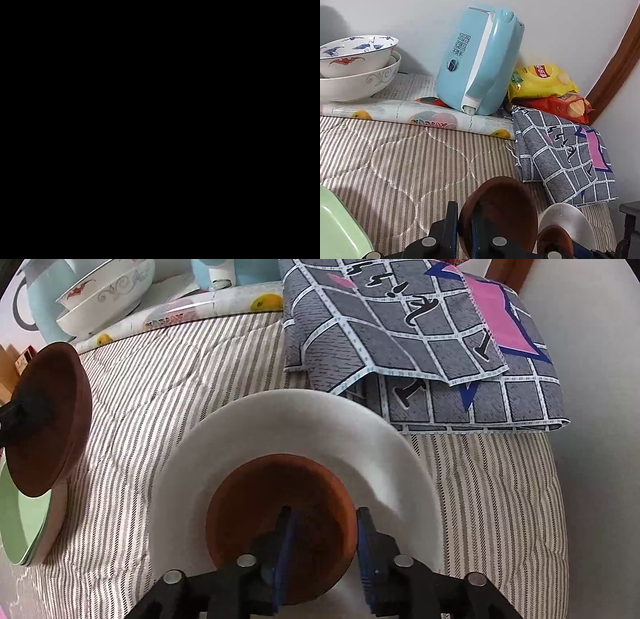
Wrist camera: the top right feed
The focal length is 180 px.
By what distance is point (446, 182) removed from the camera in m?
0.235

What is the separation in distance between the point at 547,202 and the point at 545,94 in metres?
0.237

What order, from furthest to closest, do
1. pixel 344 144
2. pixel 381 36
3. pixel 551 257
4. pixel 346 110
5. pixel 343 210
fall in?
pixel 381 36 > pixel 346 110 > pixel 344 144 > pixel 343 210 > pixel 551 257

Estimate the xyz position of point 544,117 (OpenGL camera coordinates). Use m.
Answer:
(0.120, 0.025, -0.321)

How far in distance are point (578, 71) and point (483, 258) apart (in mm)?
574

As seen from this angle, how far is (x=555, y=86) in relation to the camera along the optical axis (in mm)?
383

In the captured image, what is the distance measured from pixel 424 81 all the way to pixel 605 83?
550mm

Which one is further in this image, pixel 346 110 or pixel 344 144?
pixel 346 110

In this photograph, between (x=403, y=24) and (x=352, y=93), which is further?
(x=403, y=24)

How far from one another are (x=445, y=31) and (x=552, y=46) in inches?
10.84

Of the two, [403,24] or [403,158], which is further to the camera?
[403,24]

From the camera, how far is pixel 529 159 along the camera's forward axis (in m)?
0.284

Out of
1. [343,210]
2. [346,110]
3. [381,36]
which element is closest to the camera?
[343,210]

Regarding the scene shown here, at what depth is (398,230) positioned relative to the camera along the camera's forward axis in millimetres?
166

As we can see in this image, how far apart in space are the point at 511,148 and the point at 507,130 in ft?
0.119

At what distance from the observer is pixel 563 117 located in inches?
14.15

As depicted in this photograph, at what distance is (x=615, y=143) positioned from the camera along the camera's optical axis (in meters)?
0.450

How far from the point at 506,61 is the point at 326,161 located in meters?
0.329

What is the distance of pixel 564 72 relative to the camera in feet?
1.307

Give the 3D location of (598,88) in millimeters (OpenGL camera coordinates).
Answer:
(401, 159, -502)

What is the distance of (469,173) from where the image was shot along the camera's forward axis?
25.9 centimetres

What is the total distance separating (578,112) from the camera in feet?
1.124

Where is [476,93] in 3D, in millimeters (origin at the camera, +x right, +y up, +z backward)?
(-5, 57, -280)
